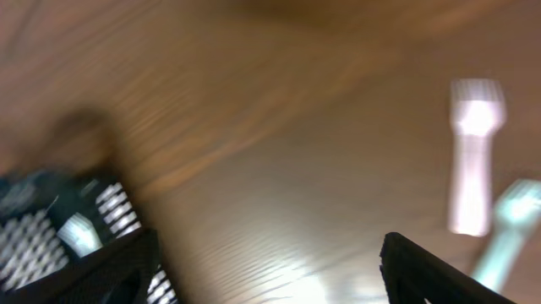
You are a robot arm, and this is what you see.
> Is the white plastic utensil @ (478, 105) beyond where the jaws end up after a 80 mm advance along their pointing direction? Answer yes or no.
yes
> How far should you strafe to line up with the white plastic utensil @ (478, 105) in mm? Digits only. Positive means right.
212
